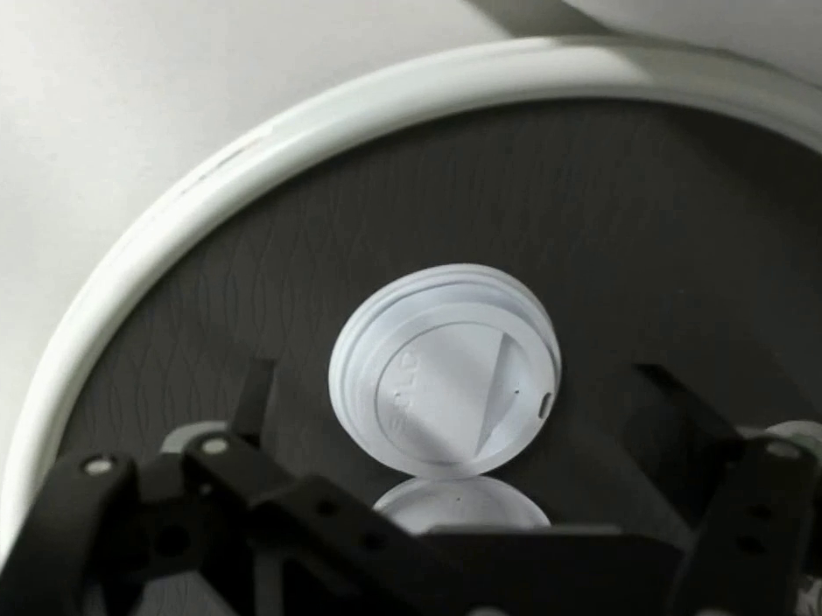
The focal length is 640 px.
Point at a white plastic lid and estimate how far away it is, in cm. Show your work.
Pixel: (446, 357)
Endpoints: (329, 371), (559, 371)
Apparent size = 559 - 329 = 230 px
Actual size ≈ 8.7 cm
Depth = focal length * actual size / apparent size = 640 * 8.7 / 230 = 24.2 cm
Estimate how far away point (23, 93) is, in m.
0.218
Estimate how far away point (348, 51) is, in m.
0.219
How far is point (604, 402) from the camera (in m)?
0.269
